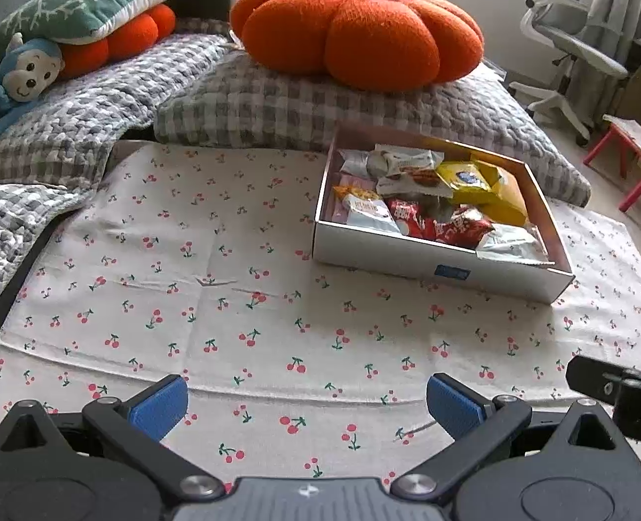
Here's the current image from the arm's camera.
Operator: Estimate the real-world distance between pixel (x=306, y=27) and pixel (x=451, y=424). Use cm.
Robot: Approximately 43 centimetres.
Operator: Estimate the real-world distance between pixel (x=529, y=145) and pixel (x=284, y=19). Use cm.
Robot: Approximately 36 centimetres.
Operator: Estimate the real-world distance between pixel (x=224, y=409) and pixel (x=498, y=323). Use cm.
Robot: Approximately 24 centimetres.
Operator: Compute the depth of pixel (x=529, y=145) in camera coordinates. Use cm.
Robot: Somewhere near 44 centimetres.
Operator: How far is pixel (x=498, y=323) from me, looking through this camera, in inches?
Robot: It's about 12 inches away.
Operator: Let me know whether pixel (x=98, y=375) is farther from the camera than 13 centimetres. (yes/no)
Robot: Yes
